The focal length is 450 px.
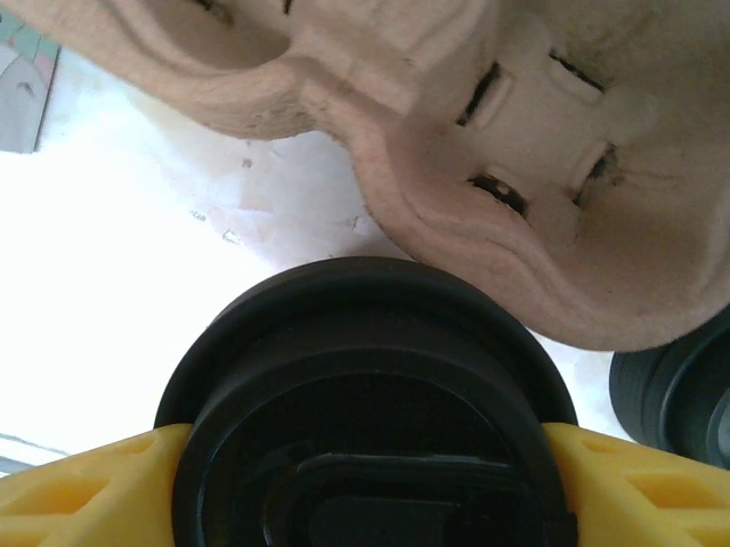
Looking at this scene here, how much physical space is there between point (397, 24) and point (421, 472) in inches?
3.59

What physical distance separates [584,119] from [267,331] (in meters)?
0.117

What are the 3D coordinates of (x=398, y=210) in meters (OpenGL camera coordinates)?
(0.008, 0.015, -0.101)

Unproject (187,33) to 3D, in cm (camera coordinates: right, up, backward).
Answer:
(-4.2, 5.8, -10.6)

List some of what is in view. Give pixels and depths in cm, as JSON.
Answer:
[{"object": "brown moulded-pulp carrier", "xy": [548, 195], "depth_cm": 14.3}, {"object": "black-lidded takeout coffee cup", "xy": [365, 375], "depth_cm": 7.9}]

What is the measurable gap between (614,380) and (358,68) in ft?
0.589

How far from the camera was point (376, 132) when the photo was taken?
100 millimetres

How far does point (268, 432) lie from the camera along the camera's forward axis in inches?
3.20

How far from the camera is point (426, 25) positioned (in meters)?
0.096

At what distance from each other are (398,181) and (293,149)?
96 mm

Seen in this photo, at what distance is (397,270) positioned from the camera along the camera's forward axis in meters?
0.090

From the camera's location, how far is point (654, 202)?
0.122 m

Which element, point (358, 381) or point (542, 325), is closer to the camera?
point (358, 381)

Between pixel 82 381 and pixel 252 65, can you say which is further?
pixel 82 381

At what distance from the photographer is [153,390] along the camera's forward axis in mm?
201

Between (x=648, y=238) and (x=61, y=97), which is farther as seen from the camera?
(x=61, y=97)

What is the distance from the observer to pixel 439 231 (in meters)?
0.104

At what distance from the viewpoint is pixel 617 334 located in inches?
4.20
